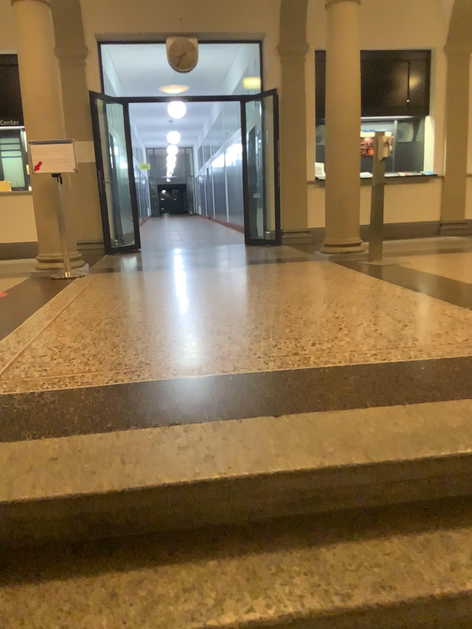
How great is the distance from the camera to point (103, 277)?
196 inches

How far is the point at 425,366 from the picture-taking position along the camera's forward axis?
2145 mm

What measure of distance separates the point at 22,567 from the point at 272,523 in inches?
25.2

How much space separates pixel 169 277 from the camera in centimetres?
474

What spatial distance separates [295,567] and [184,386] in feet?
3.04

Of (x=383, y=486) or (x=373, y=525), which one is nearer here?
(x=373, y=525)

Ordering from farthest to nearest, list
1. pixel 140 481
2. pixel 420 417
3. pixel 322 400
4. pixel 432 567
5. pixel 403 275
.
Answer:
1. pixel 403 275
2. pixel 322 400
3. pixel 420 417
4. pixel 140 481
5. pixel 432 567

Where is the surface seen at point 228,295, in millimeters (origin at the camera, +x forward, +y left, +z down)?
(3875, 47, -95)

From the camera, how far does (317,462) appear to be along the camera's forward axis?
1.42m

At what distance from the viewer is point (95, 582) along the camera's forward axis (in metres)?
1.21

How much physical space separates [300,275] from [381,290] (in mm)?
952

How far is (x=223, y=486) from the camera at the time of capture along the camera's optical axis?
54.8 inches

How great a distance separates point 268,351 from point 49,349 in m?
1.12

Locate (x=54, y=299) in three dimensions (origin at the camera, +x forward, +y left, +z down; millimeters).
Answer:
(4035, 1401, -61)

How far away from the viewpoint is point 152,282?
4.55 m

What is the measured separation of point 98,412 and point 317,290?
2.44 meters

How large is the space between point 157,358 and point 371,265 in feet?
10.3

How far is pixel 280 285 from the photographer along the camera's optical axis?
4.20 metres

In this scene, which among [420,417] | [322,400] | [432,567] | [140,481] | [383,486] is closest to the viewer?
[432,567]

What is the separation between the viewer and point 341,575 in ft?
3.96

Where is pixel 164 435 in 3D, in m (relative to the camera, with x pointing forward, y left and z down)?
(1.62, 0.22, 0.40)

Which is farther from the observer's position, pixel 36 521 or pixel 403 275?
pixel 403 275

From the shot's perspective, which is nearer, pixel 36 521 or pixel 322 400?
pixel 36 521
